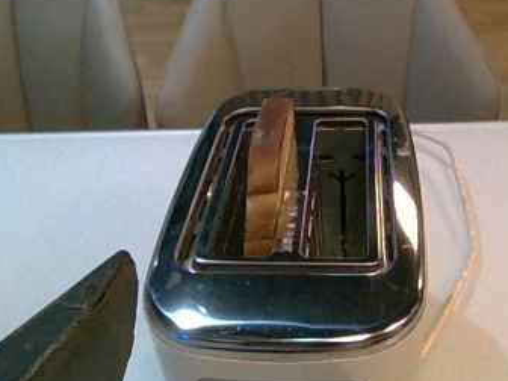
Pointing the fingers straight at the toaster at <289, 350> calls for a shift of 3 cm left and 16 cm down.
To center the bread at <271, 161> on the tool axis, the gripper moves 5 cm left and 12 cm down.
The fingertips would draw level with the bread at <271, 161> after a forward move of 22 cm.
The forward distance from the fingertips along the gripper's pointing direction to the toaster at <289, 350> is 12 cm.
